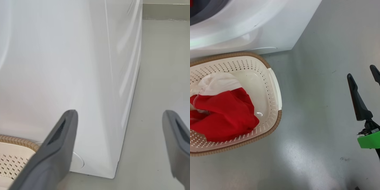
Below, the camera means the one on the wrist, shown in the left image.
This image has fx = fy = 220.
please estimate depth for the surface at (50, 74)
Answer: I'd estimate 267 millimetres.
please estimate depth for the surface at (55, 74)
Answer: I'd estimate 265 millimetres.
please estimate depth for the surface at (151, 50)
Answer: I'd estimate 819 millimetres.
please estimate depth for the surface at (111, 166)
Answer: I'd estimate 406 millimetres.
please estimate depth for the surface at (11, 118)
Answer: I'd estimate 365 millimetres.
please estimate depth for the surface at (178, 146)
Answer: I'd estimate 82 millimetres.
